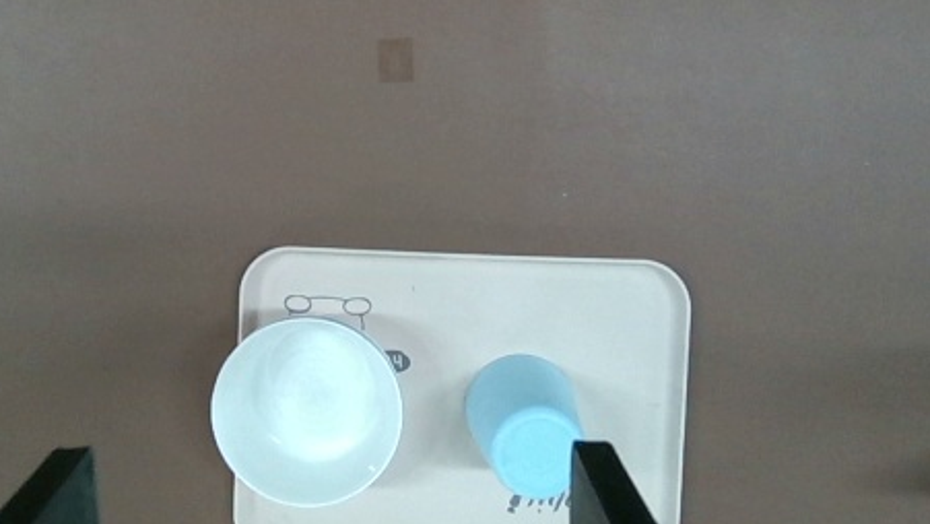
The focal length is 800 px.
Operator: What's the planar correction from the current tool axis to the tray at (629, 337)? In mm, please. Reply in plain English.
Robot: To line the gripper up with the tray at (629, 337) in its own frame, it should move 175 millimetres right and 94 millimetres down.
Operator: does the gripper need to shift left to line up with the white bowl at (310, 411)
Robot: yep
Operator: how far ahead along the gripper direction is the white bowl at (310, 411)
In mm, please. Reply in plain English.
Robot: The axial distance from the jaws to the white bowl at (310, 411) is 359 millimetres.
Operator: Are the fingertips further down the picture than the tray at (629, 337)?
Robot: Yep.
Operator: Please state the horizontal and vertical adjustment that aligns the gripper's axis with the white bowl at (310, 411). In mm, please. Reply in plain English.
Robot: To center the white bowl at (310, 411) on the tool axis, the gripper moves 42 millimetres left and 140 millimetres down.
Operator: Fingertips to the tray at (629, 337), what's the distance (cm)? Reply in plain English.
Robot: The Euclidean distance from the gripper fingertips to the tray at (629, 337) is 42.5 centimetres.
